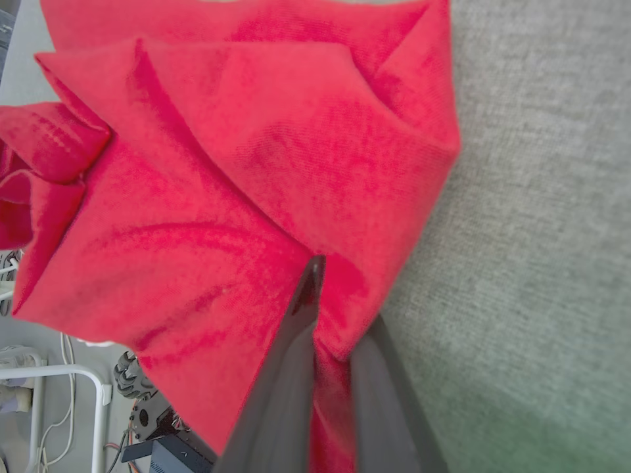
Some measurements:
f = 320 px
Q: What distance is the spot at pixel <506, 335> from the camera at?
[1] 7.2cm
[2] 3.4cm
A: 1
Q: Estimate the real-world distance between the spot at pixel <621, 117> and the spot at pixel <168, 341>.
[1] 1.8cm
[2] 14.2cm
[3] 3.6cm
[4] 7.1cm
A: 2
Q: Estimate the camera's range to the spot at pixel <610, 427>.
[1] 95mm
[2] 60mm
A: 2
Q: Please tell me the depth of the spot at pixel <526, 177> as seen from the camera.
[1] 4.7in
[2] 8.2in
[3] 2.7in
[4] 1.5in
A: 3
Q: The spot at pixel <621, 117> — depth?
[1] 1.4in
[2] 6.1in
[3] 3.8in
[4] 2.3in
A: 4
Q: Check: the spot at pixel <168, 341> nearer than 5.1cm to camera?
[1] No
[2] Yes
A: 1
